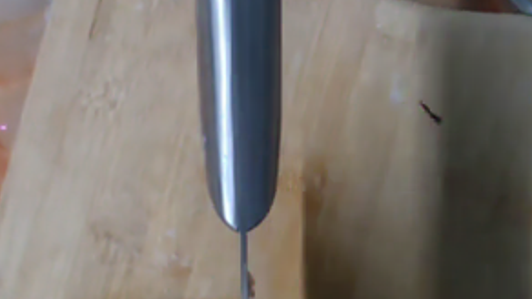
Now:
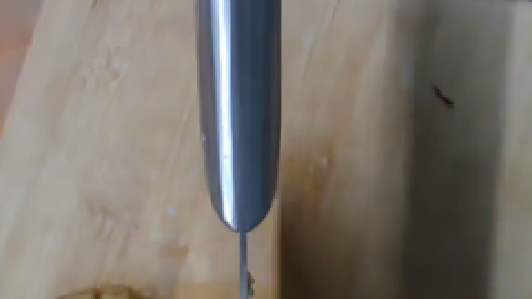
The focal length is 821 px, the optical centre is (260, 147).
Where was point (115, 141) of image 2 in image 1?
[116, 168]
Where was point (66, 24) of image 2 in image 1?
[65, 58]
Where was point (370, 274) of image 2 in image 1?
[366, 288]
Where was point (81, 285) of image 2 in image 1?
out of view
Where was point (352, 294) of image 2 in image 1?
out of view
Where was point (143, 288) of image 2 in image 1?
out of view
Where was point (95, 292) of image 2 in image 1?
out of view
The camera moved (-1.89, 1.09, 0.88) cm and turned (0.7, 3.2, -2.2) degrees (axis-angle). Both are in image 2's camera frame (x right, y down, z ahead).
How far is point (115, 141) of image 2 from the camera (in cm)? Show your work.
In image 1: (116, 168)
Lens distortion: small
Without the rotation = (116, 168) rotated by (-0.7, -3.2, 2.2) degrees = (67, 172)
Shift in x = 67 − 115 = -48 px
Pixels from centre = 67 − 260 = -193 px
Depth = (focal length × move right − pixels from centre × move ahead) ÷ shift = (821 × (-1.89) − (-193) × 0.88) ÷ (-48) = (-1551.69 − (-169.84)) ÷ (-48) = -1381.85 ÷ (-48) = 28.8 cm
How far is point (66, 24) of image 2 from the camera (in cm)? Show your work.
In image 1: (65, 58)
Lens distortion: small
Without the rotation = (65, 58) rotated by (-0.7, -3.2, 2.2) degrees = (20, 58)
Shift in x = 20 − 66 = -46 px
Pixels from centre = 20 − 260 = -240 px
Depth = (focal length × move right − pixels from centre × move ahead) ÷ shift = (821 × (-1.89) − (-240) × 0.88) ÷ (-46) = (-1551.69 − (-211.2)) ÷ (-46) = -1340.49 ÷ (-46) = 29.1 cm
